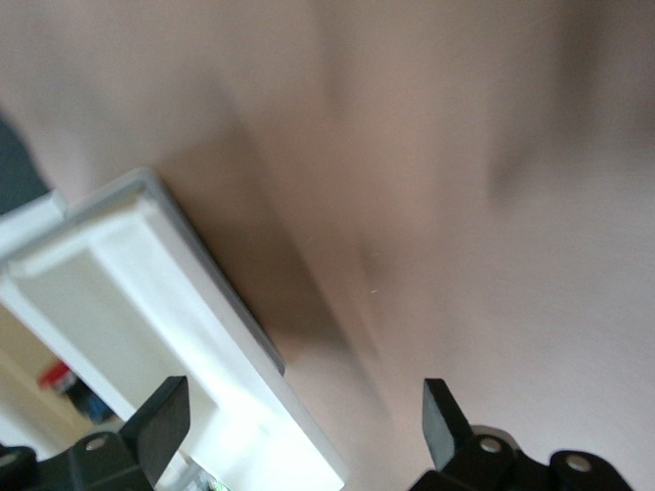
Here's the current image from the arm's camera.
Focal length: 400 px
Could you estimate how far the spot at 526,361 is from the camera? 22.2 cm.
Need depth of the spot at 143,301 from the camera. 39.9 cm.
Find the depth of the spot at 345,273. 28.4 cm.
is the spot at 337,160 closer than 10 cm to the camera No.
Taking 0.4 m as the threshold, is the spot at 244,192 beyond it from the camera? No.
